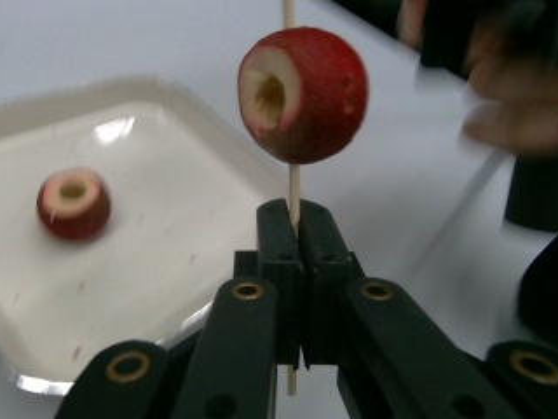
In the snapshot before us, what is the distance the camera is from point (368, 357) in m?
0.062

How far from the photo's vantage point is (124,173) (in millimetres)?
198

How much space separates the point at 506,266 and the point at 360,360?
22.4cm

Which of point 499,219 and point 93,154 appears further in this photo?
point 499,219

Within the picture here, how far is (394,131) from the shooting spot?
32.1 centimetres

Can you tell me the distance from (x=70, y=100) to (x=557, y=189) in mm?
230

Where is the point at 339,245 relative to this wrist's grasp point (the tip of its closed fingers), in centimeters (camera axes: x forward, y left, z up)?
(-3.1, -1.2, 0.0)

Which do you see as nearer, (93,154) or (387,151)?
(93,154)

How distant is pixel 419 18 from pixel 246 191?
0.390ft

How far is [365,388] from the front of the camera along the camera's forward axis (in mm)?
68

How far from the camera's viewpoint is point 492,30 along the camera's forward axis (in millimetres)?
134

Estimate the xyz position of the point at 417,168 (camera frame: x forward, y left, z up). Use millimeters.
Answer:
(295, -104, 31)

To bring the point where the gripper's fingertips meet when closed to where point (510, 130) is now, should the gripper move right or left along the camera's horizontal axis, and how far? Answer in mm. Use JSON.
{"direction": "right", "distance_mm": 73}

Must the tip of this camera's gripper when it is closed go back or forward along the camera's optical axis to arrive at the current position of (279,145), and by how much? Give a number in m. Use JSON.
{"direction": "back", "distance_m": 0.031}

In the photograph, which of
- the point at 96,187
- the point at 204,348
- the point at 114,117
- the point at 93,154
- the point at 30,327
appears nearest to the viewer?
the point at 204,348

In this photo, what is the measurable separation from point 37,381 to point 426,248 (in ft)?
0.688

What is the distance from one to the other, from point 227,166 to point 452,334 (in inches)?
5.99

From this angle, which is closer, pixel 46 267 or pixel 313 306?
pixel 313 306

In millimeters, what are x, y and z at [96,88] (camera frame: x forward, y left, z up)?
(214, 107, 71)

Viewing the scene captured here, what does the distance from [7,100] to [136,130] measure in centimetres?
7.5

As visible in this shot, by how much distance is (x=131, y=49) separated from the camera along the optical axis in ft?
0.929

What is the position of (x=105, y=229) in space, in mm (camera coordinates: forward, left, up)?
(172, 82, -9)

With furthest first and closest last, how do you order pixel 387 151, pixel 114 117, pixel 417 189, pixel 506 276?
pixel 387 151 > pixel 417 189 > pixel 506 276 > pixel 114 117

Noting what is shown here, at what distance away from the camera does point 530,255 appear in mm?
266

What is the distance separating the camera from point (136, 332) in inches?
5.81

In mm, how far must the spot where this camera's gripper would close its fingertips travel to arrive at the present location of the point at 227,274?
73

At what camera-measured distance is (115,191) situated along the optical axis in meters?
0.188
